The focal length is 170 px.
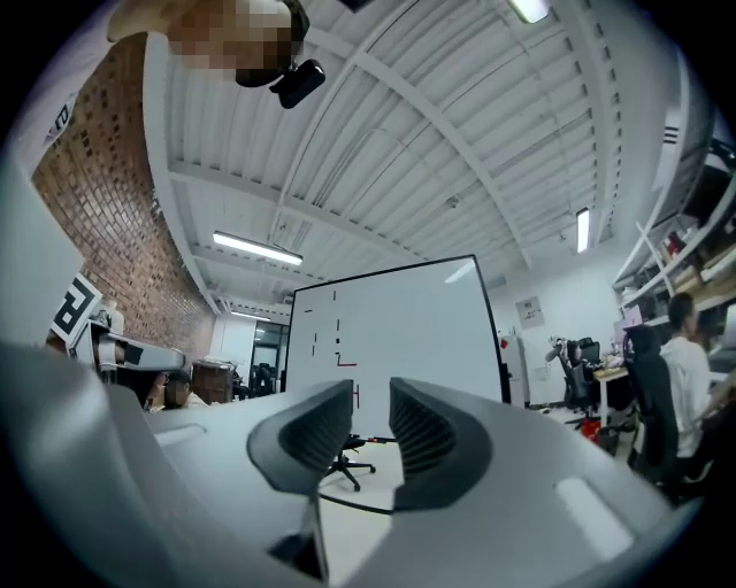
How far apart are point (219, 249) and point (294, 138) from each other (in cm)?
247.3

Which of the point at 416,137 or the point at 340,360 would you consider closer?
the point at 340,360

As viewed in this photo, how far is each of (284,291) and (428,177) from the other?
3.893 meters

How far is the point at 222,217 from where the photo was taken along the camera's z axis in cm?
188.6

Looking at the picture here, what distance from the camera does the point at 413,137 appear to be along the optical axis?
1217 mm

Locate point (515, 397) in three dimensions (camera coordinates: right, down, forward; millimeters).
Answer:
(2535, 1813, 2186)

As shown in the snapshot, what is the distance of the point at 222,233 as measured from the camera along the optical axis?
165.1 centimetres

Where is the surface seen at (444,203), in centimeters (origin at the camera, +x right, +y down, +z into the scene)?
(94.3, -111.6, 192.7)

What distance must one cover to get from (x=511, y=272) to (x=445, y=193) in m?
2.872

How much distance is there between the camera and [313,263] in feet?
10.254

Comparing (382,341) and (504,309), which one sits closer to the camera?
(382,341)

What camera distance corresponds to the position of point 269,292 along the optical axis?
4071mm

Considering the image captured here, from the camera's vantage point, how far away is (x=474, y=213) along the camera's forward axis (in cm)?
203.0

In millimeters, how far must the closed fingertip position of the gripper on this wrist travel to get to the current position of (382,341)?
780

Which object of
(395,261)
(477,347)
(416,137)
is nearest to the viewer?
(477,347)

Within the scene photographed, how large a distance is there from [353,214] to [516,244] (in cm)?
293.9

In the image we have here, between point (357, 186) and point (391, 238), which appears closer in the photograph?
point (357, 186)

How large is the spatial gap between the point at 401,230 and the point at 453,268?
1.702 m

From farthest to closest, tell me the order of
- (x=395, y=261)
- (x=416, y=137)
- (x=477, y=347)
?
(x=395, y=261), (x=416, y=137), (x=477, y=347)

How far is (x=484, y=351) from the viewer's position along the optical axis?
2.189 ft

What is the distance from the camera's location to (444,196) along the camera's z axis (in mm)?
1833

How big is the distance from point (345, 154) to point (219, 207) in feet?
5.864

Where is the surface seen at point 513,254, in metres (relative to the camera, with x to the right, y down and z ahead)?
(2.883, -0.775, 2.835)

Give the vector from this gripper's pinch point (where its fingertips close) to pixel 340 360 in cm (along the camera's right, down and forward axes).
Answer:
(-14.3, 31.0, 79.2)

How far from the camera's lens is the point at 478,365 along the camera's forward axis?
0.655 meters

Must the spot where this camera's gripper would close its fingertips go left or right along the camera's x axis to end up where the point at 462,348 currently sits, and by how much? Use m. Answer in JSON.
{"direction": "right", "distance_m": 0.431}

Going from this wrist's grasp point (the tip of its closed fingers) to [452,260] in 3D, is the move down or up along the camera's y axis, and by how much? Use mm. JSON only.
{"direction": "up", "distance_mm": 234}
